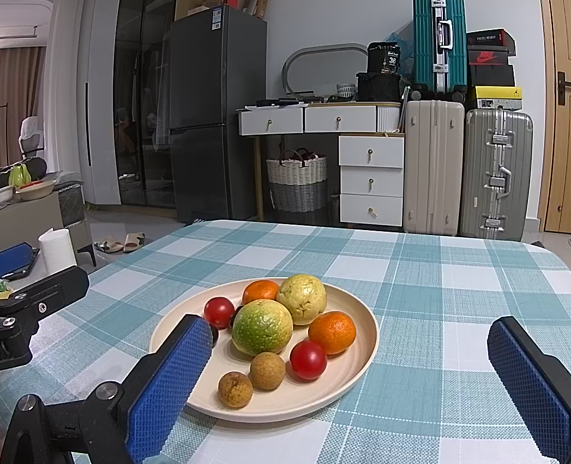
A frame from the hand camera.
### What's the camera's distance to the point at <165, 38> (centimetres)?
249.1

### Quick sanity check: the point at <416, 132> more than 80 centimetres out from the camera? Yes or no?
Yes

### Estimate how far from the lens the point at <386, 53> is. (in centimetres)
183.8

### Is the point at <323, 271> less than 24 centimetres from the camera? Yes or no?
No

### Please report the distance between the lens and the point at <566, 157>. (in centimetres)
172.5

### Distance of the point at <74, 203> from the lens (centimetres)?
160.1

